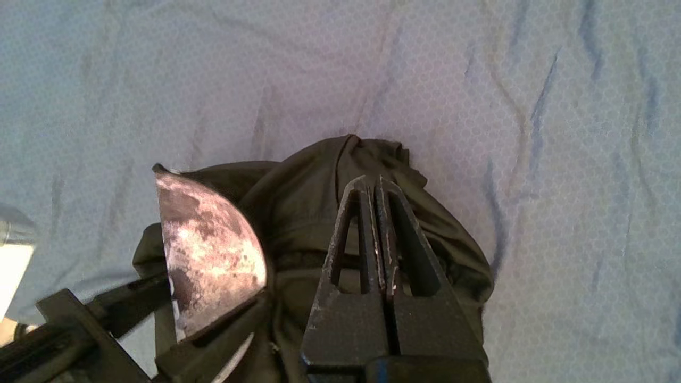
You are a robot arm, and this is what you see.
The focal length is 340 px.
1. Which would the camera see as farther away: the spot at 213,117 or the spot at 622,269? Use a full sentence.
Of the spot at 213,117 and the spot at 622,269, the more remote from the camera is the spot at 213,117.
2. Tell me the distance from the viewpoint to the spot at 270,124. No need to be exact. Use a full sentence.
The scene depth at the spot at 270,124 is 296 mm.
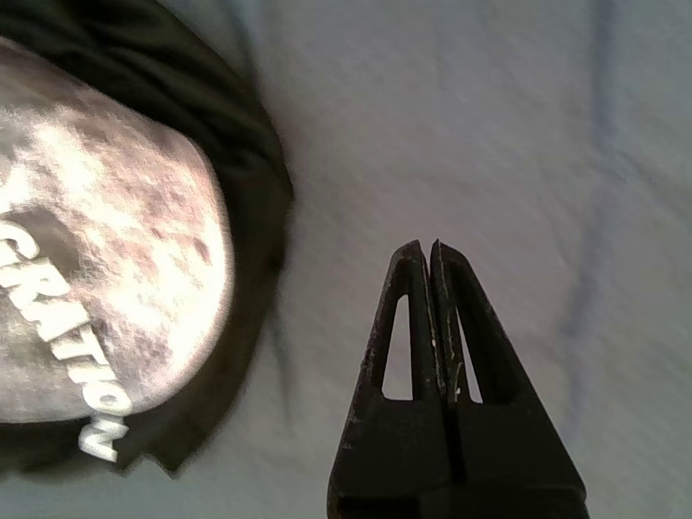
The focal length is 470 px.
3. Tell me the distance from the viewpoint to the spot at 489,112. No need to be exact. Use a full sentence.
The scene depth at the spot at 489,112 is 171 mm.
